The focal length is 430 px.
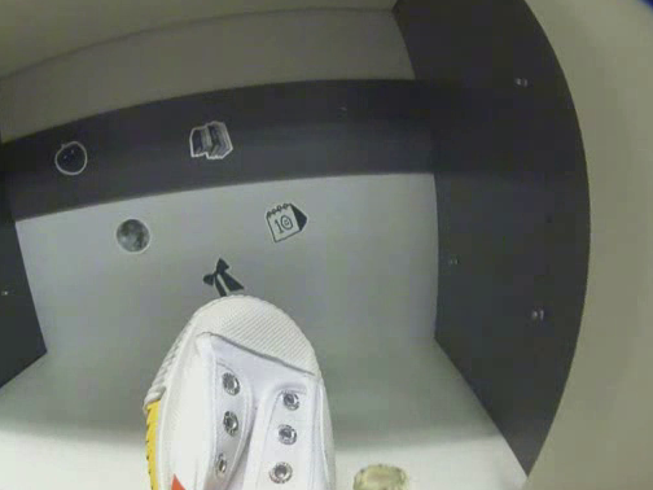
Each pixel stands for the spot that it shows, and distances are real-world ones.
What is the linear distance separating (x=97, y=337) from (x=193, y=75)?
37.5 cm

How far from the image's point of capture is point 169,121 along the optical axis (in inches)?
16.26

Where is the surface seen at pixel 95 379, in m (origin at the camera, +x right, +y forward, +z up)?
(-0.235, 0.356, -0.154)

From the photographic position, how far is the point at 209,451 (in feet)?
0.393

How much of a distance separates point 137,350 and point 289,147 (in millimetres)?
320

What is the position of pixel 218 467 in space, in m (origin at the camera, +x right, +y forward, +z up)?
(-0.034, 0.121, -0.087)

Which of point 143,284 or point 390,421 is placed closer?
point 390,421

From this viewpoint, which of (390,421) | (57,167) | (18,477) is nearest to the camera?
(18,477)

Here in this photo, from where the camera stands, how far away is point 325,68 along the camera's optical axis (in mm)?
419

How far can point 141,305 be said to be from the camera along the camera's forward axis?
438 millimetres

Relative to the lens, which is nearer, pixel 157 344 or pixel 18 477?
pixel 18 477

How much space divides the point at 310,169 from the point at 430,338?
0.246 metres

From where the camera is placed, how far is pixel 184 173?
42.2 centimetres

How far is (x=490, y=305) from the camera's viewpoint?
0.313 meters

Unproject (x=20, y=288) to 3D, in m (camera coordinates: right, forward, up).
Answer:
(-0.362, 0.397, -0.044)

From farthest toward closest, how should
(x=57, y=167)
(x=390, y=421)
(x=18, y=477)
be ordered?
(x=57, y=167)
(x=390, y=421)
(x=18, y=477)

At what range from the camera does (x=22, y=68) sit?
377mm

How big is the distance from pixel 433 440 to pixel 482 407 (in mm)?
66

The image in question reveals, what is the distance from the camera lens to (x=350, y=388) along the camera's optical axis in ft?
1.129

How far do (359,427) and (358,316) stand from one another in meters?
0.189

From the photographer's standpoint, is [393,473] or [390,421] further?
[390,421]

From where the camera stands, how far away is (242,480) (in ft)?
0.416

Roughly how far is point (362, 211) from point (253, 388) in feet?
1.045
